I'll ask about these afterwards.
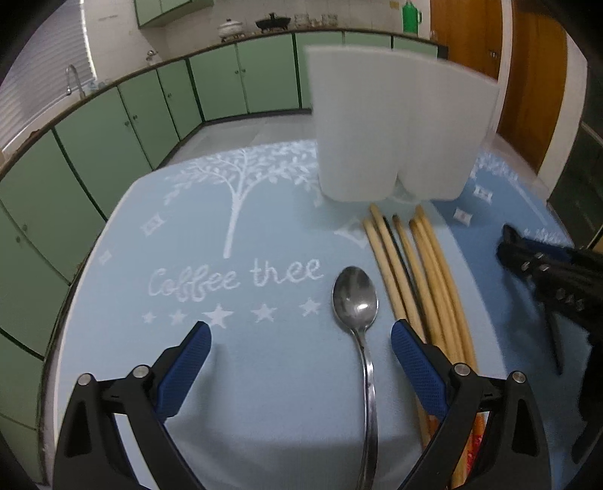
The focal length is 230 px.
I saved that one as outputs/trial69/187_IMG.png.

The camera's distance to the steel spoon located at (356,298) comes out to 12.5 cm.
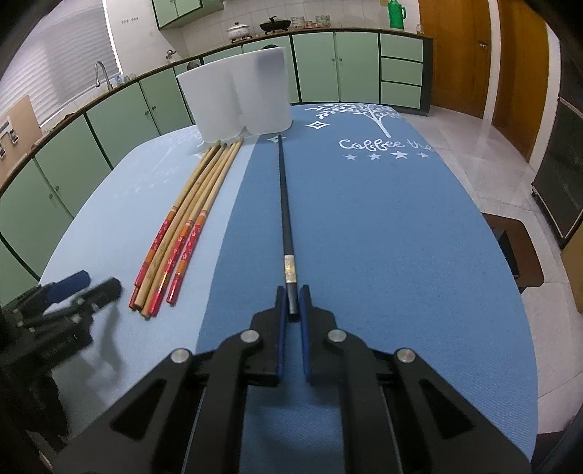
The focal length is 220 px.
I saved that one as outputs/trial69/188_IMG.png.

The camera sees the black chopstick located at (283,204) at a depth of 17.9 cm.
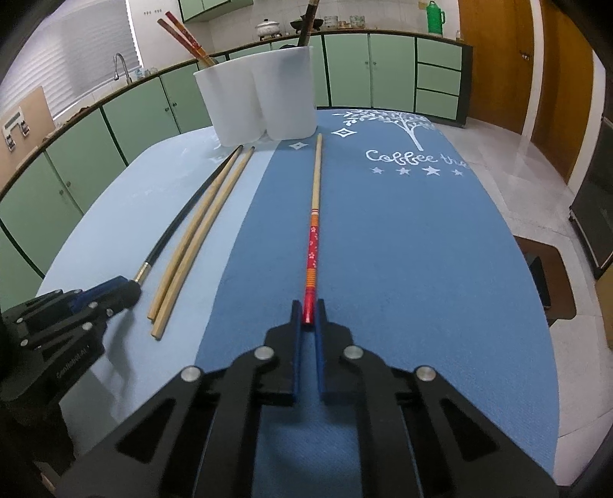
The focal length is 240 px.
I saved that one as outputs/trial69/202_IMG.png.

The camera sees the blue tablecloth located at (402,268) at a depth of 13.9 cm.
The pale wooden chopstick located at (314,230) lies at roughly 16.3 cm from the camera.
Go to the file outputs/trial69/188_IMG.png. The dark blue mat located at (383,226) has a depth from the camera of 15.6 cm.
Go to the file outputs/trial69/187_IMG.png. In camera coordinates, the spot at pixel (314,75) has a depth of 11.1 cm.
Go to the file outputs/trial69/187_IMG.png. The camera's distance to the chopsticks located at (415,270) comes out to 13.7 cm.
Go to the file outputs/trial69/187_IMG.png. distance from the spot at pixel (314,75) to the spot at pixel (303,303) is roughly 14.3 cm
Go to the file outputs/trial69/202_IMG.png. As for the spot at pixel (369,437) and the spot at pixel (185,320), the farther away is the spot at pixel (185,320).
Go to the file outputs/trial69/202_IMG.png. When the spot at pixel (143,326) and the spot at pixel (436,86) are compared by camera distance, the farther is the spot at pixel (436,86).
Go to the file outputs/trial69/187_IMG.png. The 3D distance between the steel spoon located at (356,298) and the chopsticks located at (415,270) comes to 4.7 cm.
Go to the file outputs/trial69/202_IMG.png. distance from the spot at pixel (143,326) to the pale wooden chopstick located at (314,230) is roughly 14.3 cm
